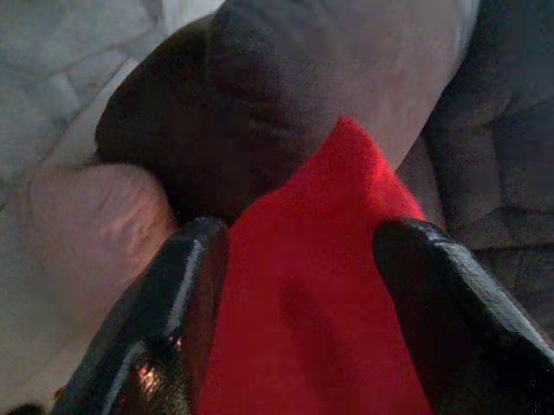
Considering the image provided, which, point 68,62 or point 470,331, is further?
point 68,62

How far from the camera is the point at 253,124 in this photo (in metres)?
0.260

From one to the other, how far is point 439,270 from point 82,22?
2.701 ft

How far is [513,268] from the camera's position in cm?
90.5

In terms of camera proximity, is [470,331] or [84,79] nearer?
[470,331]

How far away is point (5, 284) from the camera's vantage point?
1.935ft

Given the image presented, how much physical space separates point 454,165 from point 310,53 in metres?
0.620

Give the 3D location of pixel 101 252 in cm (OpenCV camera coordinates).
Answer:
(-22.2, 6.1, 43.6)

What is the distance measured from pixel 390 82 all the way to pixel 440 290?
27.7cm

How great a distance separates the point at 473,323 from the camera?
6.0 centimetres

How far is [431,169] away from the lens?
0.738 meters

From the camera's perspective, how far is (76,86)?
67.0 cm

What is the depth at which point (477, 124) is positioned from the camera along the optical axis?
27.11 inches

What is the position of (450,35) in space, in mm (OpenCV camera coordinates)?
(219, -217, 444)

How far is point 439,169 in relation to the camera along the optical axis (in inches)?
30.40

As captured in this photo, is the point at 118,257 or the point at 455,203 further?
the point at 455,203

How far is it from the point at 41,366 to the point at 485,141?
0.952 m
